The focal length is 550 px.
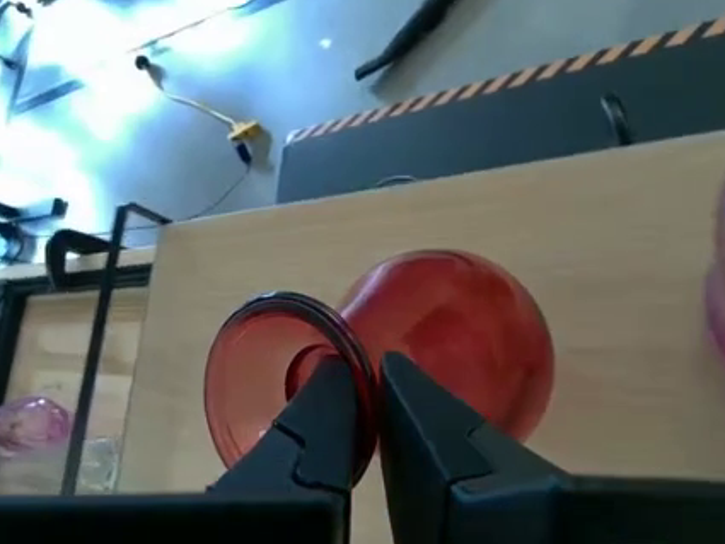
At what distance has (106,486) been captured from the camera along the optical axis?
51.6 cm

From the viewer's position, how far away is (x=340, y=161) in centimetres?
158.6

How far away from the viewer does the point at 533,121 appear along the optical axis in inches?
51.84

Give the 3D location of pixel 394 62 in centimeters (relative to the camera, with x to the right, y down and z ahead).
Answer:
(9.0, -60.1, 161.8)

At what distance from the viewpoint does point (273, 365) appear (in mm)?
122

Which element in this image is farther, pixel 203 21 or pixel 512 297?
pixel 203 21

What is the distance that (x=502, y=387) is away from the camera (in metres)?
0.138

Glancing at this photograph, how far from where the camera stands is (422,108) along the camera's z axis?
58.79 inches

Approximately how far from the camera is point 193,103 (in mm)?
2090

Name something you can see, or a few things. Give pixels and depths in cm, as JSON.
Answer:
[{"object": "red vase", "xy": [437, 343], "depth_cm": 13.3}]

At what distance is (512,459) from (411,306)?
0.238 feet

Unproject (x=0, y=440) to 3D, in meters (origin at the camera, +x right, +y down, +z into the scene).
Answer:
(-0.365, 0.171, 0.523)

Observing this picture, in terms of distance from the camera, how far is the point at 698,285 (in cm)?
19.9

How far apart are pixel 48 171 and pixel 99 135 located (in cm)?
38.7

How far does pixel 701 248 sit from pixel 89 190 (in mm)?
2502

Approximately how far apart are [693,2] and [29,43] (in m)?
3.288

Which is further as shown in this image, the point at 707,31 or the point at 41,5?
the point at 41,5
